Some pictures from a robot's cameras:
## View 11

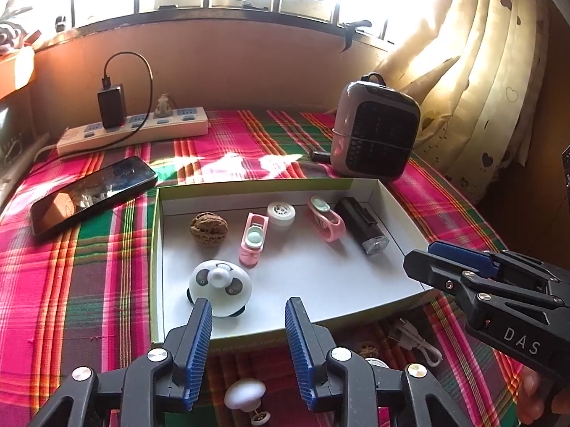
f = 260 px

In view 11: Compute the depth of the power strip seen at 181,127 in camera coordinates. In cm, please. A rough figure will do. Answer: 36 centimetres or so.
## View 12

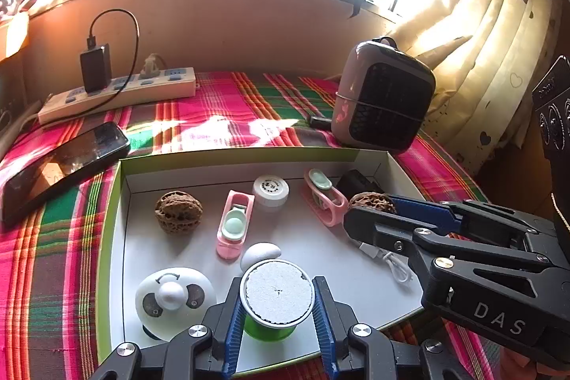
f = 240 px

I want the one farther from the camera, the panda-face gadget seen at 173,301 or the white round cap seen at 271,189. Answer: The white round cap, I'd say.
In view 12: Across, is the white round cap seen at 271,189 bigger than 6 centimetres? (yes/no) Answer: no
